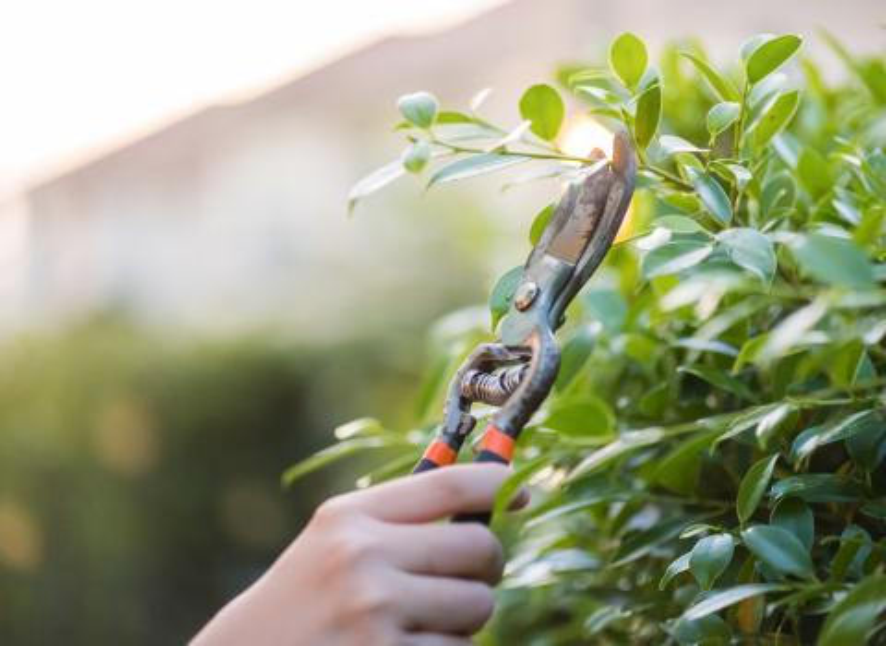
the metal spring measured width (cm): 1.0
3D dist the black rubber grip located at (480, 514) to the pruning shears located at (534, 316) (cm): 6.4
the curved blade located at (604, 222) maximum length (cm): 5.7
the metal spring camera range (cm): 28.1
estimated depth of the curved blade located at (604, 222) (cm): 27.8
